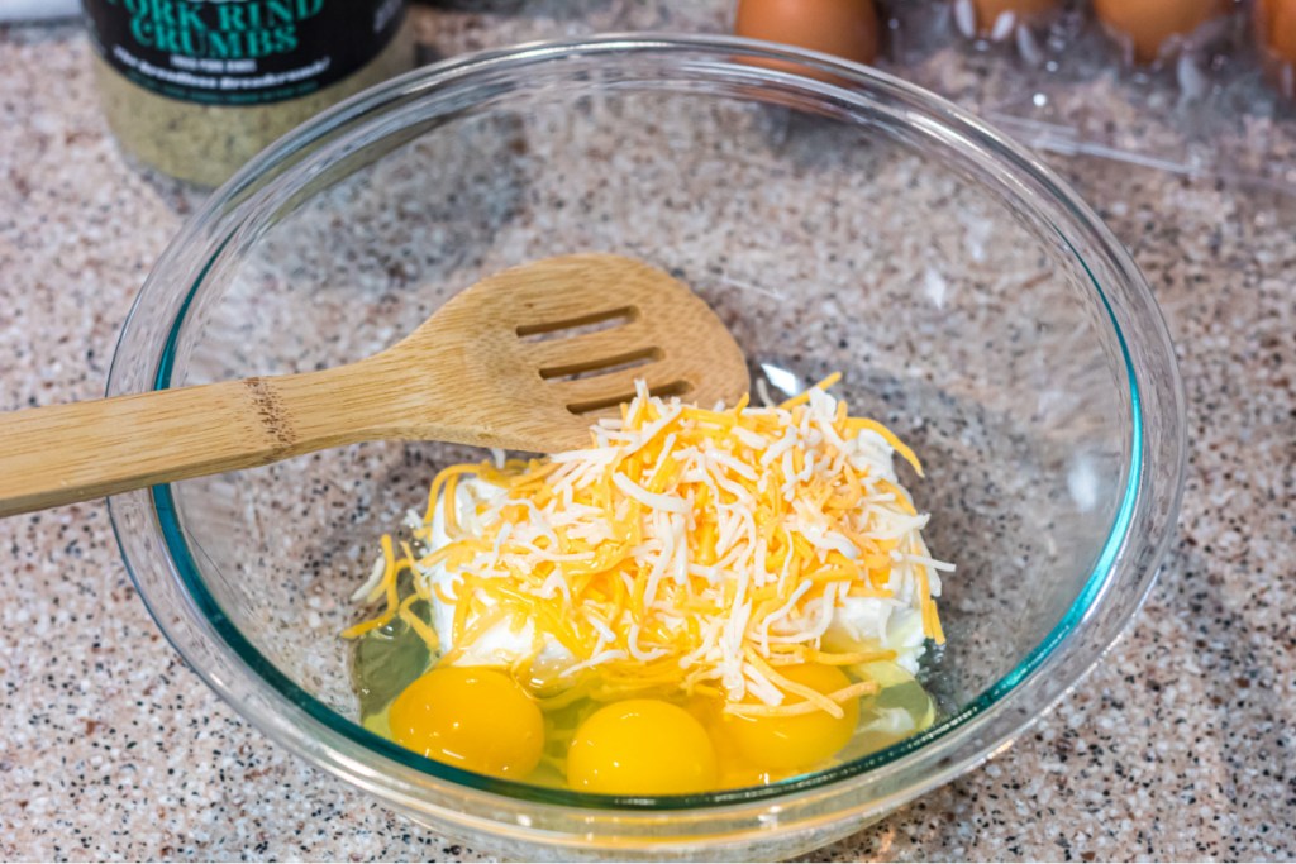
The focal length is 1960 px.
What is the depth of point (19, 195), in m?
0.584
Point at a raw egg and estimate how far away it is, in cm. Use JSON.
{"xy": [471, 721], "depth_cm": 44.9}
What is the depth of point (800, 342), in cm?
55.1
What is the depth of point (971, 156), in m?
0.520
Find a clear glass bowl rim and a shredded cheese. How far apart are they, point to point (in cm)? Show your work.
Clear glass bowl rim: at (909, 757), depth ≈ 40.7 cm
Shredded cheese: at (676, 550), depth ≈ 45.8 cm
Gap in the image plane ≈ 6.2 cm
Depth gap = 45.8 - 40.7 = 5.1 cm
Distance = sqrt(gap in the image plane^2 + depth gap^2) = sqrt(6.2^2 + 5.1^2) = 8.0 cm
